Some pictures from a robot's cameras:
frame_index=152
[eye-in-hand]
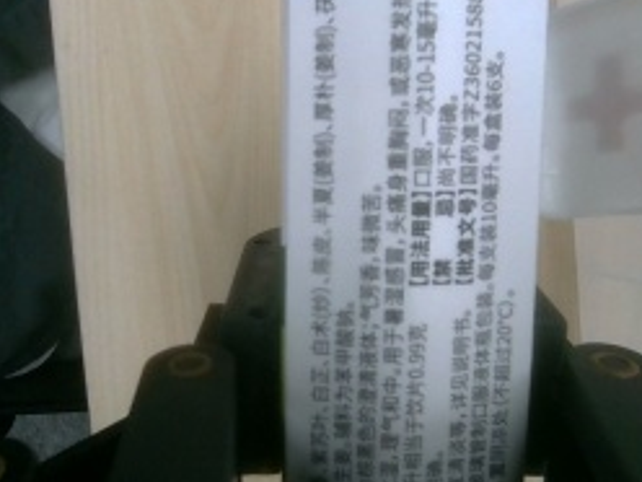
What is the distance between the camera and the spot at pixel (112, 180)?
233 mm
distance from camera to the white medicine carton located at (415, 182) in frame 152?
67 mm
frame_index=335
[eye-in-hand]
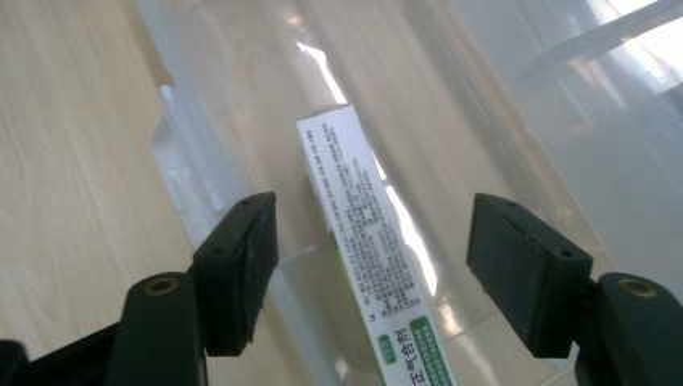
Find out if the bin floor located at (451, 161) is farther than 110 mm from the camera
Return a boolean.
true
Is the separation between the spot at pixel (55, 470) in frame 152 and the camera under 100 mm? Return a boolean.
true
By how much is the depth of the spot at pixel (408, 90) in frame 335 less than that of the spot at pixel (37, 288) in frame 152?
55 mm
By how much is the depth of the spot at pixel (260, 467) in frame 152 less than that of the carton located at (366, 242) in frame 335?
67 mm
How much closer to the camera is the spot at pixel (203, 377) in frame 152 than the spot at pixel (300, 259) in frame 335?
170 mm
